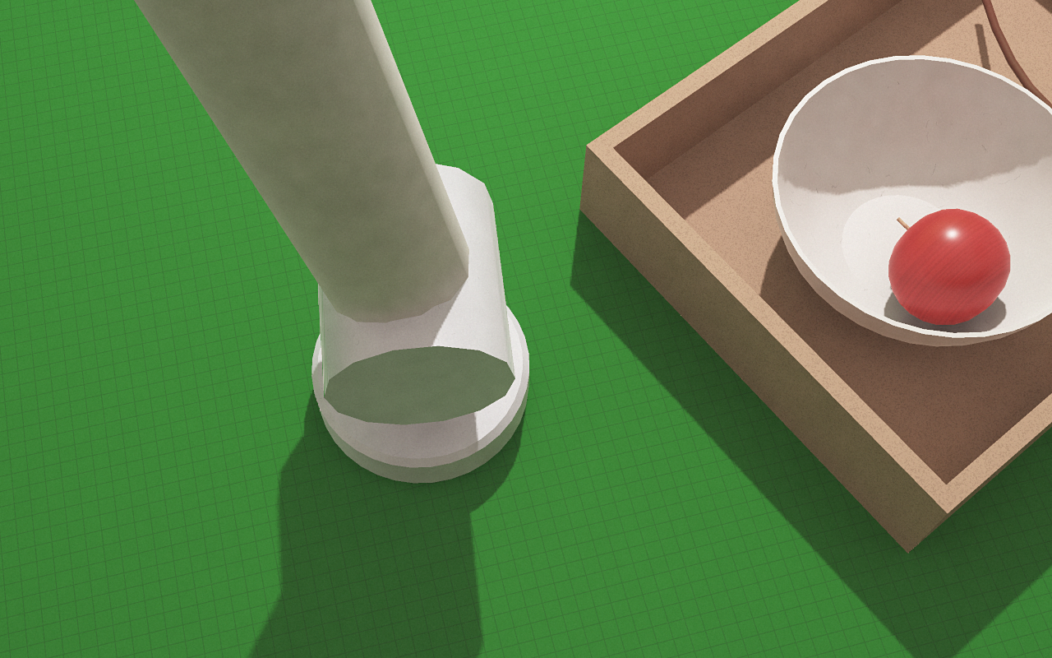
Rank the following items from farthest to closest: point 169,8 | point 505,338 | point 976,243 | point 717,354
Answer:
point 717,354, point 976,243, point 505,338, point 169,8

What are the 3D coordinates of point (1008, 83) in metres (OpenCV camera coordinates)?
(0.303, -0.154, 0.815)

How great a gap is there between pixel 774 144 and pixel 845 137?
0.169ft

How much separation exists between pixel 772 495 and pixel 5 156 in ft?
1.803

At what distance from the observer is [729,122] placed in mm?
890

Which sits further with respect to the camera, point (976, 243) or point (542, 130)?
point (542, 130)

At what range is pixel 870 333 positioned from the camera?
0.821 m

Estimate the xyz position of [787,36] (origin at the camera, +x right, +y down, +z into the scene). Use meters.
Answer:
(0.171, -0.191, 0.847)

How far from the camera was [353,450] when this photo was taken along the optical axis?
2.478ft

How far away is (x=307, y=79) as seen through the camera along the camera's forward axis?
1.520ft

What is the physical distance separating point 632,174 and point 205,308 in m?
0.282

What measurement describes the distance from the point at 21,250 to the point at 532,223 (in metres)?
0.332

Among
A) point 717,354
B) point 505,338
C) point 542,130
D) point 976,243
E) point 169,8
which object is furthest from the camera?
point 542,130

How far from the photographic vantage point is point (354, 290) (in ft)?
1.993

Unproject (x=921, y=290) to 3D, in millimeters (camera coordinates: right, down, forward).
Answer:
(236, -23, 774)

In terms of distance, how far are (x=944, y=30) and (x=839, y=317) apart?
0.824 feet

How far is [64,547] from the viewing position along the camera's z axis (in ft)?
2.475

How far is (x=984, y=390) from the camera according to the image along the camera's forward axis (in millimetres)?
805

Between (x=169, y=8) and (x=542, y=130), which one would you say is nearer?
(x=169, y=8)

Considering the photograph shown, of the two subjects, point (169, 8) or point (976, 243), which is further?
point (976, 243)

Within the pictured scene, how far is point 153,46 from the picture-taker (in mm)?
913

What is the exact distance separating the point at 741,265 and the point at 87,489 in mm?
429

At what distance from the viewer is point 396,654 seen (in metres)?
0.731
